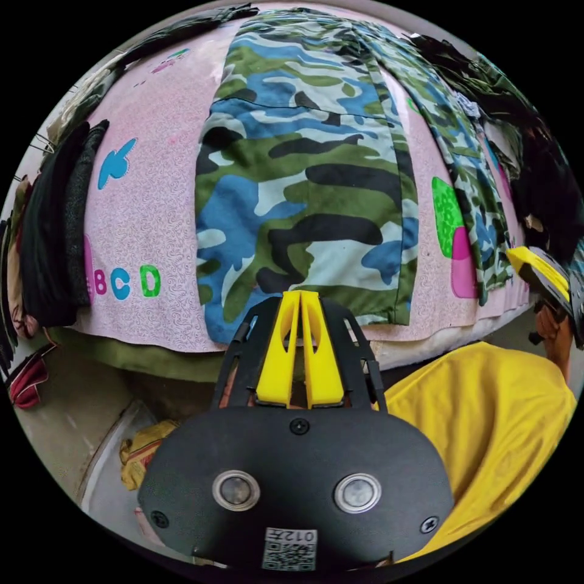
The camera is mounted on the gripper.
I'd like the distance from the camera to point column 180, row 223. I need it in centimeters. 14.8
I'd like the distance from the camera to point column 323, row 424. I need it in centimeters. 4.7
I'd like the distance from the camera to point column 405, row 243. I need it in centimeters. 16.7
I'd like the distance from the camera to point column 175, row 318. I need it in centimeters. 16.8
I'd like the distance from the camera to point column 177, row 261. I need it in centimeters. 15.6
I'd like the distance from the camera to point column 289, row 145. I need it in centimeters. 13.8
